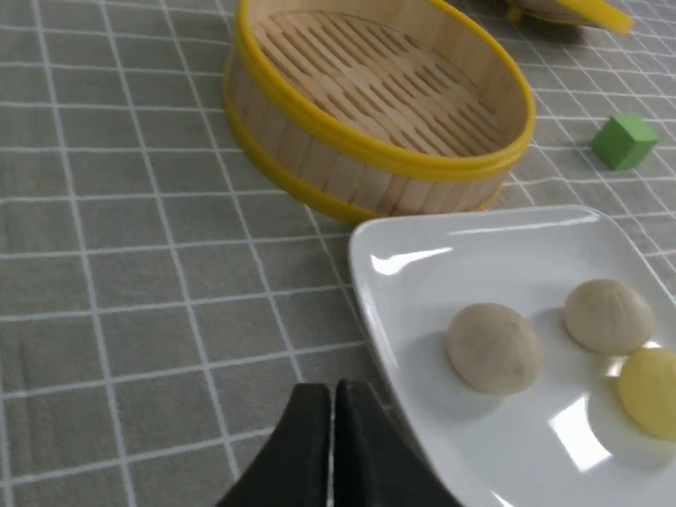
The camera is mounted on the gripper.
### distance from camera to the point at (525, 457)?
about 35.1 centimeters

### Camera-wise, the point at (627, 431) or the point at (85, 29), which is closer?
the point at (627, 431)

### the point at (178, 316) vs the point at (300, 242), which is further away
the point at (300, 242)

### Tell me the distance from the camera to the point at (287, 64).
about 48.8 centimeters

### how far the point at (287, 64) from the point at (178, 316)
about 23.1 centimeters

